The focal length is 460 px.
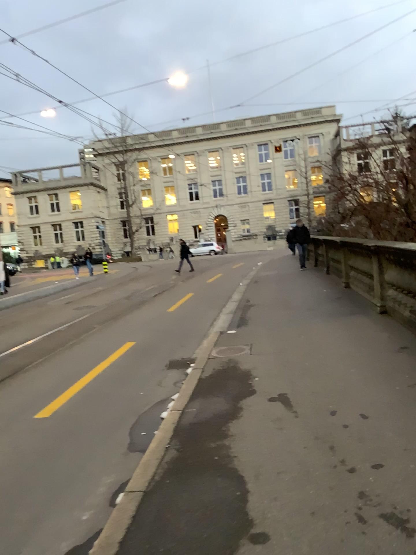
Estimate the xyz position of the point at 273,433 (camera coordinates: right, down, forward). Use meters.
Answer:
(0.48, 1.18, 3.35)

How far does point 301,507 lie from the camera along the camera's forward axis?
243 centimetres

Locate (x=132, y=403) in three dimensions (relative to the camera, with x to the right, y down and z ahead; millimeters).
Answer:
(-749, 1319, 4590)

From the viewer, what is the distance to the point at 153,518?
2496 mm

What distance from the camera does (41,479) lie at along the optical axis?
3.33 metres

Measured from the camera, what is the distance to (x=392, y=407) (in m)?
3.53

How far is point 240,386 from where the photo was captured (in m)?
4.51

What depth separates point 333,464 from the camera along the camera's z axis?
2.81 m

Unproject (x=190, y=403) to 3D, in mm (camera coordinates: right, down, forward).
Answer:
(-151, 1216, 4234)

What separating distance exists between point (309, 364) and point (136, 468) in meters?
2.41

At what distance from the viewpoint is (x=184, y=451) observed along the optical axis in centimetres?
330

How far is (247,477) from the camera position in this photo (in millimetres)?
2822

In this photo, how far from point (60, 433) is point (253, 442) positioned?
6.12ft

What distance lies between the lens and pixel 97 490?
10.1 feet
